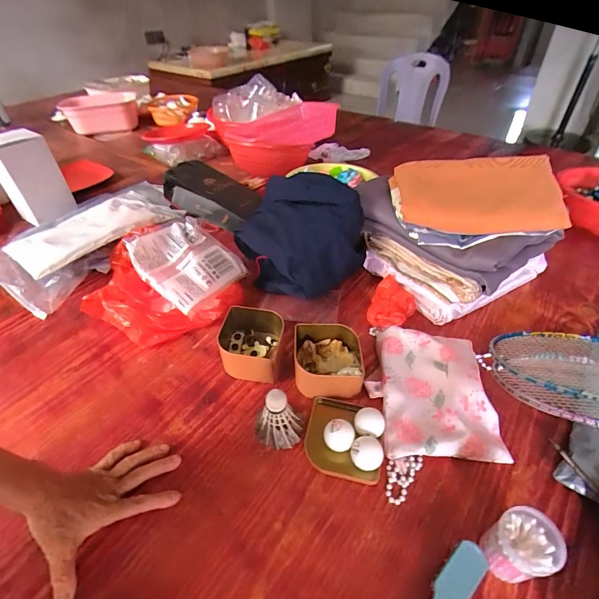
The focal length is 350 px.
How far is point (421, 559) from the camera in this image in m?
0.378

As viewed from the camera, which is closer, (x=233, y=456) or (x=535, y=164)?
(x=233, y=456)

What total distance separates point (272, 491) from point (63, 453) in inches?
11.13

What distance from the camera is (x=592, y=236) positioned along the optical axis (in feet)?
2.641

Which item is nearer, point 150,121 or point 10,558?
point 10,558

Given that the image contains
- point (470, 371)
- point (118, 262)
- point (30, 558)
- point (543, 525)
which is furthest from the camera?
point (118, 262)

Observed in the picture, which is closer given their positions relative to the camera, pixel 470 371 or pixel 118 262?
pixel 470 371

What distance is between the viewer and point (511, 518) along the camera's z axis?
1.152 feet

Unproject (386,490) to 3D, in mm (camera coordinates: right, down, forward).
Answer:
(106, 233, 428)

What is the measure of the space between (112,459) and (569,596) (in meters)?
0.530

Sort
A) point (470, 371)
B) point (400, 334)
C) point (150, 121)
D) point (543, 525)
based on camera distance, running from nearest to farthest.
point (543, 525) < point (470, 371) < point (400, 334) < point (150, 121)

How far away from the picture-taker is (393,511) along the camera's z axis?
1.356 ft

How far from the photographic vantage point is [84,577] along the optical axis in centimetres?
37.2

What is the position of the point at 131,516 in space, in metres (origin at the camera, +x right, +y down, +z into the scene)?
(-0.196, 0.253, 0.408)

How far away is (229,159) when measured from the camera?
1165mm

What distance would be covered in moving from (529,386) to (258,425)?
35.9 cm

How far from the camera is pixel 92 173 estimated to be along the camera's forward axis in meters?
1.088

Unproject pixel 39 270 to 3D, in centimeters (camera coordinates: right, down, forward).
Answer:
(-47.8, -5.3, 64.5)

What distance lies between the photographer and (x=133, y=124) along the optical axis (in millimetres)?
1529

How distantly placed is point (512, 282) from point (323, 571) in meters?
0.577

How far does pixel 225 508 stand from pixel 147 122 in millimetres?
1646

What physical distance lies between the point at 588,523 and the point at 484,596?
0.508 feet

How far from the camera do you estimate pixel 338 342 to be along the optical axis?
22.16 inches
